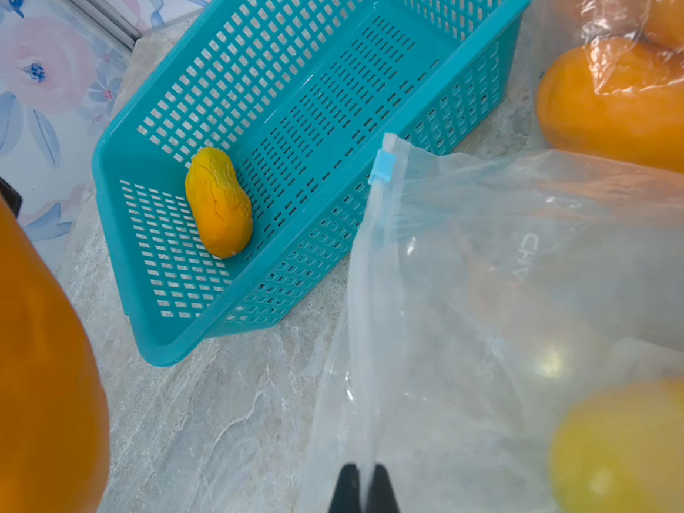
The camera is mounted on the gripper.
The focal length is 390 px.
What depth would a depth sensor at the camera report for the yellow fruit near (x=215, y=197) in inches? about 14.8 inches
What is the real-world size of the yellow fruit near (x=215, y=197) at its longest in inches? about 4.5 inches
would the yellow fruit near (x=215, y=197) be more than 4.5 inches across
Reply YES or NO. NO
